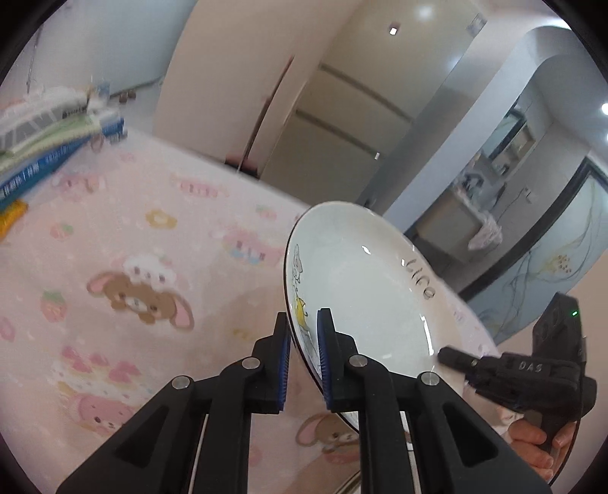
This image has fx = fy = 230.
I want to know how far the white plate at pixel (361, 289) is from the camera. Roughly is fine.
I'd estimate 19 cm.
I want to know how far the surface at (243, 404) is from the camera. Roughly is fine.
I'd estimate 6 cm.
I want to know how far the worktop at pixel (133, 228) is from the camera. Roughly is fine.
I'd estimate 18 cm.
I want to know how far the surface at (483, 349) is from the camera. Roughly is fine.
I'd estimate 37 cm.
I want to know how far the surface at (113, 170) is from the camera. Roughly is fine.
I'd estimate 21 cm.
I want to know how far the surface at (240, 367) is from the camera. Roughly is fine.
I'd estimate 7 cm.
